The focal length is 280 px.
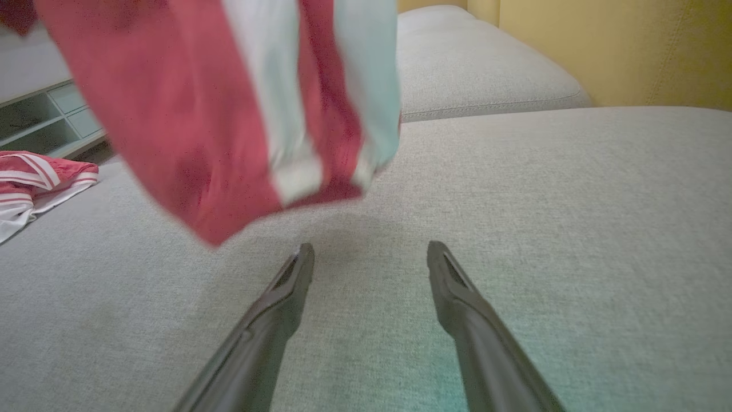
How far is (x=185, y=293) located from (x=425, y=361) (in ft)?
0.520

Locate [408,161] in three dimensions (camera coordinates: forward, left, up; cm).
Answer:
(26.1, -3.9, 6.3)

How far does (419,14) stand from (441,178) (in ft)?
6.305

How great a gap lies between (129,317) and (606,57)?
74.0cm

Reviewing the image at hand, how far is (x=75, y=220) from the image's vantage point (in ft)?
0.995

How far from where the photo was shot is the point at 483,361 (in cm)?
6.4

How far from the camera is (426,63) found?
2.016 feet

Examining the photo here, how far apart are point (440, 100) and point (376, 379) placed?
0.495 metres

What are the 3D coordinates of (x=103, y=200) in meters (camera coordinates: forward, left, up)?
(0.330, 0.319, 0.034)

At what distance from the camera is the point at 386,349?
0.448ft

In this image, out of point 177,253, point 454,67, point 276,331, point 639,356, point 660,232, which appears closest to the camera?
point 276,331

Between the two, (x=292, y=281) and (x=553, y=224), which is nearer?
(x=292, y=281)

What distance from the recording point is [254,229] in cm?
21.8

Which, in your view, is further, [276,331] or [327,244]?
[327,244]

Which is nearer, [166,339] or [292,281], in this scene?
[292,281]

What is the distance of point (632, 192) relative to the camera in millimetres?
186

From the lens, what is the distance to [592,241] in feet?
0.526

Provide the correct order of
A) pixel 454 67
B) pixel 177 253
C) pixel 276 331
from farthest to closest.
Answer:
pixel 454 67, pixel 177 253, pixel 276 331

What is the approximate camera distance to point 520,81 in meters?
0.492

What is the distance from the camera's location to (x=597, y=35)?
19.37 inches

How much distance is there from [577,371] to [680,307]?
0.065 metres

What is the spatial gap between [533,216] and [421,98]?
40.5cm

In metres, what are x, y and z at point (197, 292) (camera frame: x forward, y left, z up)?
(0.183, 0.111, -0.042)
